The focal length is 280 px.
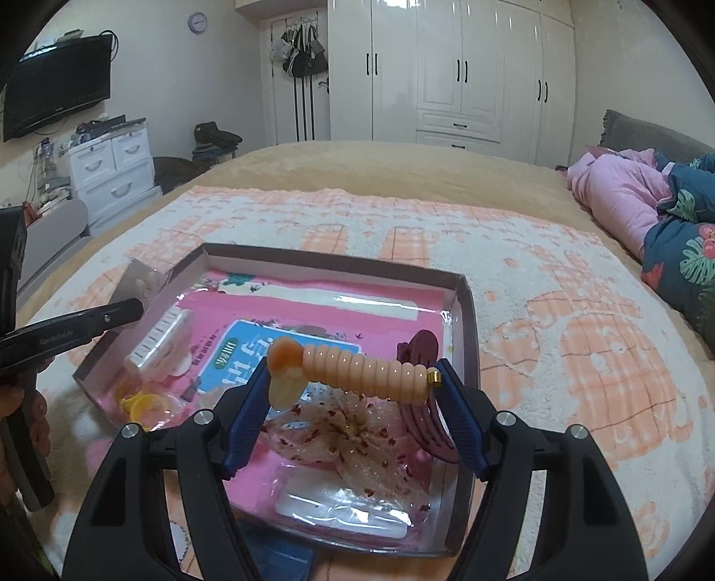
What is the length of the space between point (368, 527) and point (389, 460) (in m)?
0.040

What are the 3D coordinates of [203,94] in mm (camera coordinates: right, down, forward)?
(-1360, -1798, 1696)

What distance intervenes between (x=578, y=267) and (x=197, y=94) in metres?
2.758

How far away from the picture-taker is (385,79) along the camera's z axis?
74.57 inches

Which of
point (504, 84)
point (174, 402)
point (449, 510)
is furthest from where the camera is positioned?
point (504, 84)

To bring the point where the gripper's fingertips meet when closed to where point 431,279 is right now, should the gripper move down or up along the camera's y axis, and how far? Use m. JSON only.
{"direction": "up", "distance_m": 0.051}

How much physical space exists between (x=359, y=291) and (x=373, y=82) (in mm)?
2528

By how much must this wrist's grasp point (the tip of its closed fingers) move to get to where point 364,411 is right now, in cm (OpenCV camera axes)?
(0.5, 3.0, 1.6)

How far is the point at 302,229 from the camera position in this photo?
400mm

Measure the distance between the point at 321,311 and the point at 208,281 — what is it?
0.155 m

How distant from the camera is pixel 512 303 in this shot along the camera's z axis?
25.9cm

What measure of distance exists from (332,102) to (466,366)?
268.6cm

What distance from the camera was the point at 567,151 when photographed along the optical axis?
5.924 feet

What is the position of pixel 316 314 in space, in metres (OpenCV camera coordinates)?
(-0.036, 0.019, 0.256)

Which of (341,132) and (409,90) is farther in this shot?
(341,132)

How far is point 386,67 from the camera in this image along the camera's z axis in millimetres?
1813

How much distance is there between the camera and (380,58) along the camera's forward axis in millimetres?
1764

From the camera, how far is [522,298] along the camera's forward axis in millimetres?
264

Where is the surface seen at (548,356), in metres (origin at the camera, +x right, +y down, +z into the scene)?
(0.176, 0.057, 0.200)

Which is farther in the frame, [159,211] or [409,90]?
[409,90]

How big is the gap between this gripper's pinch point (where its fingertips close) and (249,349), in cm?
12.7

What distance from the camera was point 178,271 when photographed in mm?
270

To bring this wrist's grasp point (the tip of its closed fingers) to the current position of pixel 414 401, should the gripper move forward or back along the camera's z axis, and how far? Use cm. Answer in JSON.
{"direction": "back", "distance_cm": 2.7}

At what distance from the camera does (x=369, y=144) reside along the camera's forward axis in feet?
4.119

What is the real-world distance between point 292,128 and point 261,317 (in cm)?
331.4

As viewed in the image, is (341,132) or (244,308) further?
(341,132)

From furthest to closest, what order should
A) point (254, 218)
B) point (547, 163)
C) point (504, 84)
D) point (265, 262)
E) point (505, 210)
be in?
point (547, 163) > point (504, 84) > point (505, 210) > point (254, 218) > point (265, 262)
